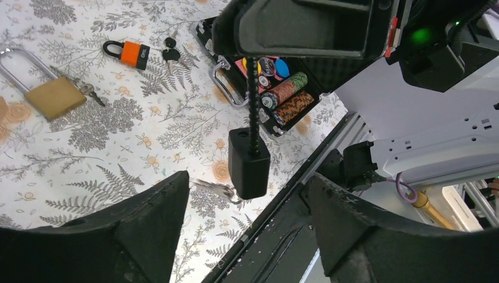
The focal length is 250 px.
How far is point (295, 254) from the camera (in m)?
0.489
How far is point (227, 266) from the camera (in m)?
0.414
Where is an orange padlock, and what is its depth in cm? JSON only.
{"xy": [136, 55], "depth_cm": 44.0}
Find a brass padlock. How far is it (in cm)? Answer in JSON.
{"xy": [56, 97], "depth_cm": 35.3}
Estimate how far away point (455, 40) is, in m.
0.203
